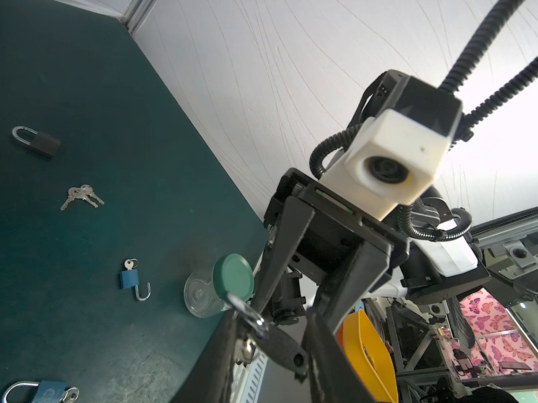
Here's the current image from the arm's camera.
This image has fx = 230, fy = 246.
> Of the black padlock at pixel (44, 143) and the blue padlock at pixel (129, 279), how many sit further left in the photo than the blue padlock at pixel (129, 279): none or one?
one
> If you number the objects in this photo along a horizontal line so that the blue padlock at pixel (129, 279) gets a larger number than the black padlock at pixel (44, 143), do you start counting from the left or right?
left
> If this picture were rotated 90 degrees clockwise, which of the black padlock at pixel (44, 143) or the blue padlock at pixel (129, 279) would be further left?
the blue padlock
